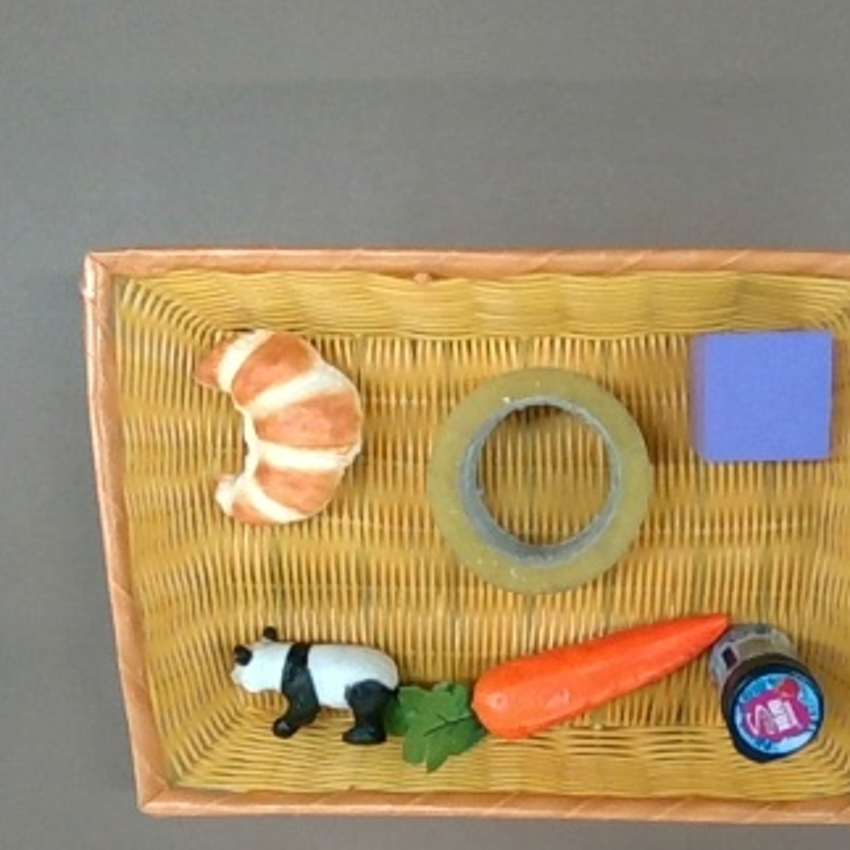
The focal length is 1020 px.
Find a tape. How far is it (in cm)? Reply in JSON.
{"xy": [527, 567], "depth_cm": 51.2}
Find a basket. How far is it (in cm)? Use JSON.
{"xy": [801, 551], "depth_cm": 55.5}
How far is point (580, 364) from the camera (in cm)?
54.7
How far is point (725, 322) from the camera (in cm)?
52.8
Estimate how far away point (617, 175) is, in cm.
53.2
